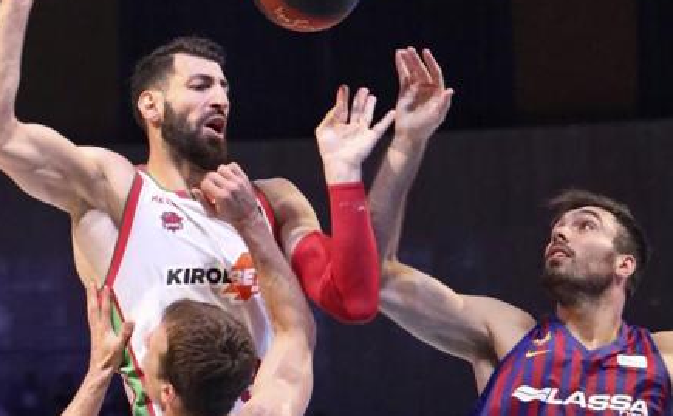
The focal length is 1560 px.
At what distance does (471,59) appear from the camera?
13992mm

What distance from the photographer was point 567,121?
13.9 metres

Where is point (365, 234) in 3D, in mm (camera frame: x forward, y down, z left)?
(4337, 73, -82)

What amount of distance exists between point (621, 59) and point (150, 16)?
14.0 feet

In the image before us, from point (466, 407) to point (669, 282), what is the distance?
2.01 m

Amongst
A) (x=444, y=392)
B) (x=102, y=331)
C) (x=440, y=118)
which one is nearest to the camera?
(x=102, y=331)

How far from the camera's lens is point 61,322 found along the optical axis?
13.5 m

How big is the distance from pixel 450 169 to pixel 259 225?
9741mm

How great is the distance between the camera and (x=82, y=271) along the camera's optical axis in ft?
15.1

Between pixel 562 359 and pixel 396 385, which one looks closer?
pixel 562 359

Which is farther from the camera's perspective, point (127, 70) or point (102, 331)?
point (127, 70)

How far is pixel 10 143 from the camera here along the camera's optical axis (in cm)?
418

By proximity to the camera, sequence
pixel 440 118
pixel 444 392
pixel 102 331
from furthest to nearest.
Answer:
pixel 444 392 → pixel 440 118 → pixel 102 331

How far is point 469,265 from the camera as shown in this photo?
13.5 meters

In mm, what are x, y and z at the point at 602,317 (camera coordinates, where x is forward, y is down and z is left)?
(5288, 371, -899)

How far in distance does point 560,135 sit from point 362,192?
9.38 metres

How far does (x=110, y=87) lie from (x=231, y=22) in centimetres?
125

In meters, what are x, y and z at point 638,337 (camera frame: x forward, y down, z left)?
(5.26, 0.44, -1.01)

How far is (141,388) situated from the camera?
435 centimetres

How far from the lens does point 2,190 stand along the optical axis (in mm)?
13802

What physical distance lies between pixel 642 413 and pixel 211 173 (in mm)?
1769

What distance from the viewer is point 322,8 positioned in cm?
495

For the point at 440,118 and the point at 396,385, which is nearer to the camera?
the point at 440,118
